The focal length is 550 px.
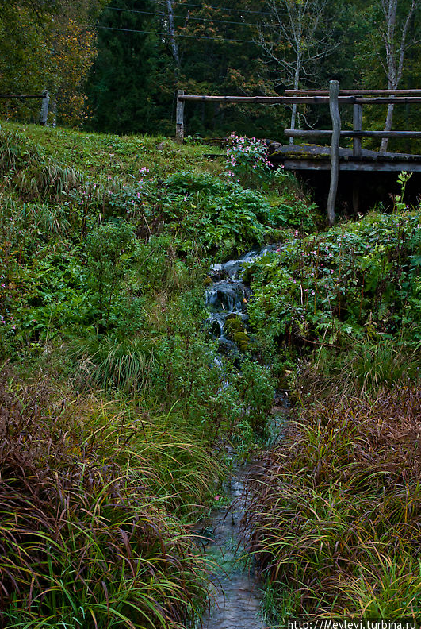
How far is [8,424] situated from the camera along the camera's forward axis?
3.30m

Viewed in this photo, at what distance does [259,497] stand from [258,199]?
7.32 m

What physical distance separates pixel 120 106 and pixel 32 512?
820 inches

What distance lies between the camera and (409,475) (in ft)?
11.9

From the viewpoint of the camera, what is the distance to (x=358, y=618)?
2.67 meters

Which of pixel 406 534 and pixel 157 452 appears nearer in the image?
pixel 406 534

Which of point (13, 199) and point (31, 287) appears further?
point (13, 199)

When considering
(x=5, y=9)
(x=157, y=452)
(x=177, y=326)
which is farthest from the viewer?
(x=5, y=9)

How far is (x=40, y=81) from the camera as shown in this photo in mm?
16012

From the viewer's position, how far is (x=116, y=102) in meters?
21.6

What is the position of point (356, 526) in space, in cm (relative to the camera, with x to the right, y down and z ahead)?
(85, 123, 322)

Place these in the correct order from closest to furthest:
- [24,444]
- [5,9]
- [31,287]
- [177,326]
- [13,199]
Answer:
1. [24,444]
2. [177,326]
3. [31,287]
4. [13,199]
5. [5,9]

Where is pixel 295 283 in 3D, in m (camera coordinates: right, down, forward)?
(1.10, -0.41, 7.20)

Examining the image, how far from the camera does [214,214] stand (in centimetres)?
980

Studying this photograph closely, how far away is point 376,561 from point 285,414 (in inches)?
111

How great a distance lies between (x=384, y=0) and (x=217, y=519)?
22.2 meters

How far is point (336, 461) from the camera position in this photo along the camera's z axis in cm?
391

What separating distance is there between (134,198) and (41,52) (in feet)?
29.5

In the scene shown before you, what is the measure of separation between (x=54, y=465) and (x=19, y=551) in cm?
59

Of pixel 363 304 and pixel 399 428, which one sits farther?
pixel 363 304

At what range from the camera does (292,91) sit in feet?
39.8

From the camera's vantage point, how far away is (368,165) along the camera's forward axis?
10682 millimetres

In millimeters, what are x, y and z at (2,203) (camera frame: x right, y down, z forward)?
(-3048, -1623, 8139)
